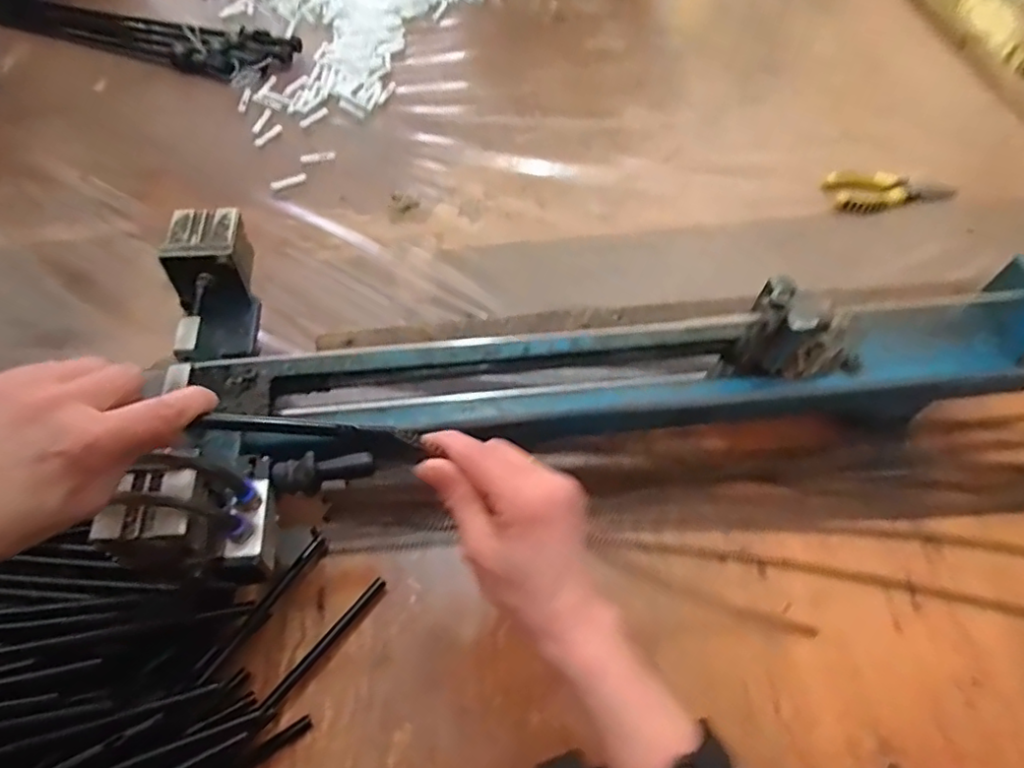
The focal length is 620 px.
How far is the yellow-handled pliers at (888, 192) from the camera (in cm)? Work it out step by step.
Edge pixels: (820, 188), (956, 192)
Real size across the line of sight ~ 16.6 cm
Size in pixels = sqrt((956 - 820)**2 + (192 - 188)**2) = 136 px
Distance = focal length * real size / size in pixels = 620 * 16.6 / 136 = 75.7 cm
